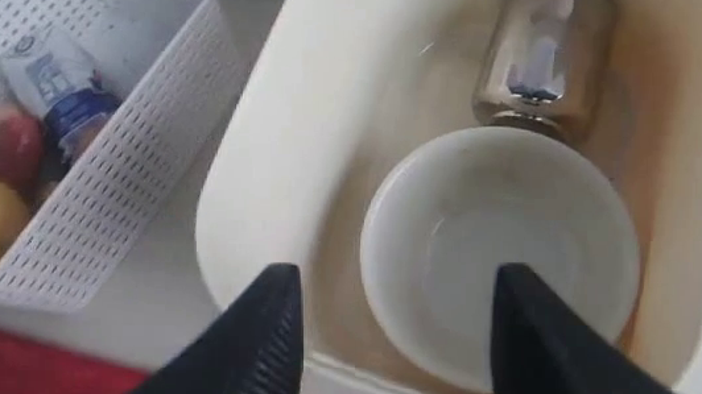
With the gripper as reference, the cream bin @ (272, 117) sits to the left.
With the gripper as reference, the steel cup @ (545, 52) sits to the right.
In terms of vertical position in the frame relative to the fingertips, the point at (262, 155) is further up.
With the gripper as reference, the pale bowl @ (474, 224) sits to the right.
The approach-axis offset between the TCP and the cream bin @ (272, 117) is 15.7 centimeters.
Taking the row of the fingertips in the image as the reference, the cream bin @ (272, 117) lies above it.
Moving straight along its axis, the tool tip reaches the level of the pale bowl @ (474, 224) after 21.2 centimeters.
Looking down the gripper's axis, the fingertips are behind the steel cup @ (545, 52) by 23.3 centimeters.
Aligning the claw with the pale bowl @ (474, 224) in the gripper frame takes 4.4 centimeters right and 9.8 centimeters down.
